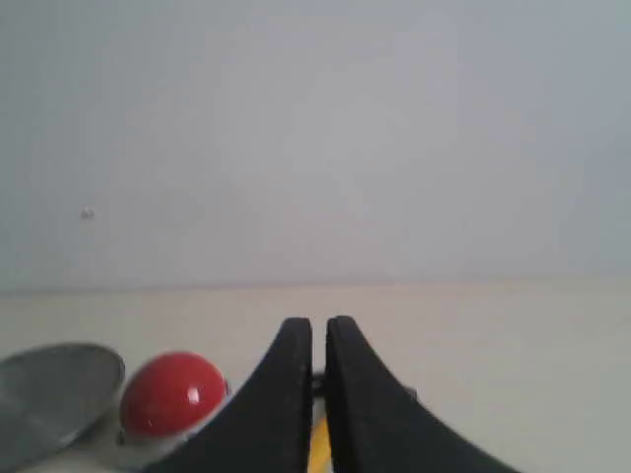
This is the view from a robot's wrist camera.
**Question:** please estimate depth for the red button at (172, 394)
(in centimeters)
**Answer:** about 40.6 centimeters

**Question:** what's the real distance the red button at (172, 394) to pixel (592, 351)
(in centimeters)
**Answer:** about 43.6 centimeters

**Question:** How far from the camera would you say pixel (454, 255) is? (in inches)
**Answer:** about 27.5 inches

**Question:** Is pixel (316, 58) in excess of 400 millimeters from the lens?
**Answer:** yes

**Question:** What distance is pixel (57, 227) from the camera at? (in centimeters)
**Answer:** about 75.9 centimeters

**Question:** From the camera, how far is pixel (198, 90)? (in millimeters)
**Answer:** about 655 millimeters

